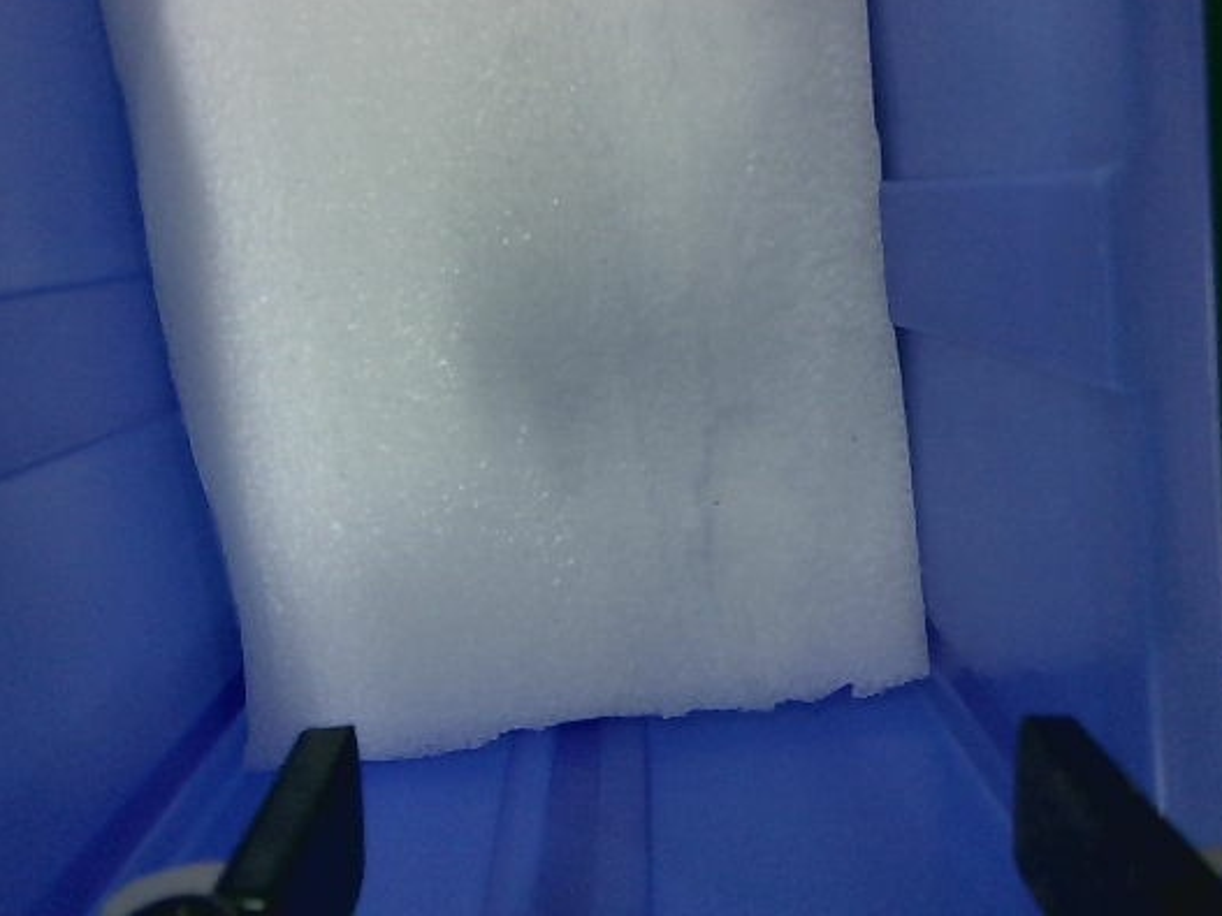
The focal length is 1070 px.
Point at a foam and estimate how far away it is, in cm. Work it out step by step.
Position in the image: (499, 91)
Opposite edges: (159, 286), (878, 225)
Size in pixels = √((878 - 159)² + (286 - 225)²) = 722 px
Actual size ≈ 16.5 cm
Depth = focal length × actual size / size in pixels = 1070 × 16.5 / 722 = 24.5 cm
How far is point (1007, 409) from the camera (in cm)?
18.8
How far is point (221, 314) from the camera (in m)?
0.25
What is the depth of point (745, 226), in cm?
24.4
